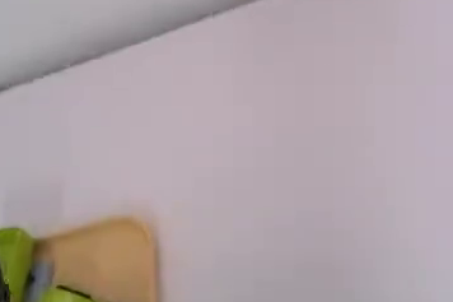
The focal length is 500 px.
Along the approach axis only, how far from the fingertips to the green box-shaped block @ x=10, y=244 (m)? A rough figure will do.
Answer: 0.22 m
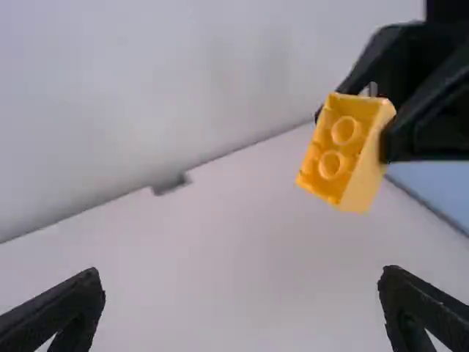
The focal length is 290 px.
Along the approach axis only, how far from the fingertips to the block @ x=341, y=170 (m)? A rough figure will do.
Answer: 0.04 m
